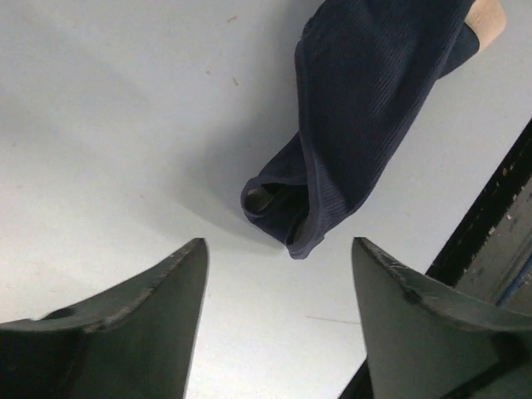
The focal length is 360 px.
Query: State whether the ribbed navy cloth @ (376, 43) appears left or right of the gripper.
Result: right
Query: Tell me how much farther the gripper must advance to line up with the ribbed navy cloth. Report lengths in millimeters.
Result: 124
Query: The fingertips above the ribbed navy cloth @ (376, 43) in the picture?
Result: no
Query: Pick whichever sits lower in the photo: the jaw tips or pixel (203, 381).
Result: pixel (203, 381)
